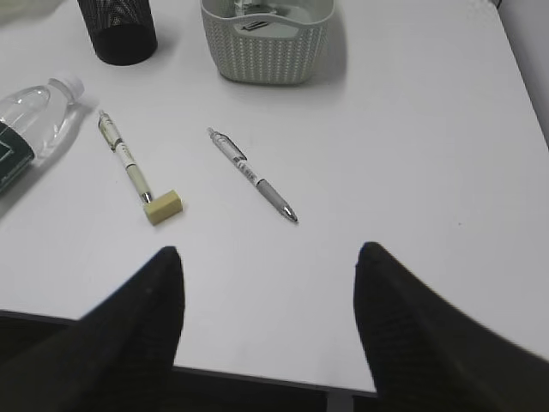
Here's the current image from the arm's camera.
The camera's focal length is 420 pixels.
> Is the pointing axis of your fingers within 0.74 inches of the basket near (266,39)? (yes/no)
No
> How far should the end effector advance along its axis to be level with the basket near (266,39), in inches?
14.3
